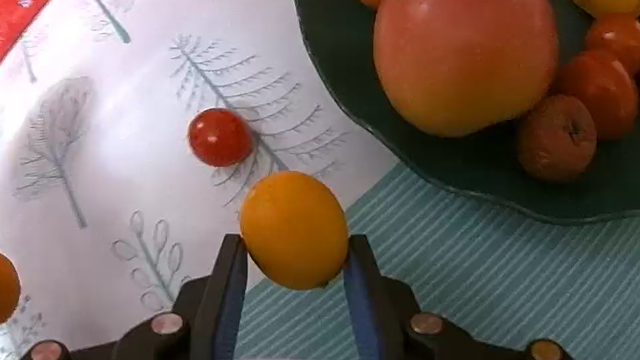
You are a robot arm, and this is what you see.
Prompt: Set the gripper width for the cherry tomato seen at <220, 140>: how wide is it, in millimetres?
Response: 28 millimetres

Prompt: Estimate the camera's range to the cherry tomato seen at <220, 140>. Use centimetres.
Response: 17.2 centimetres

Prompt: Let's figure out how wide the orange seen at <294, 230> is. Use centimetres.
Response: 2.9 centimetres

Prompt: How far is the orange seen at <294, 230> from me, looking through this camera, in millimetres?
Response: 107 millimetres

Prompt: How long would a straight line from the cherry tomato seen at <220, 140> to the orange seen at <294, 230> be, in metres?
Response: 0.076 metres

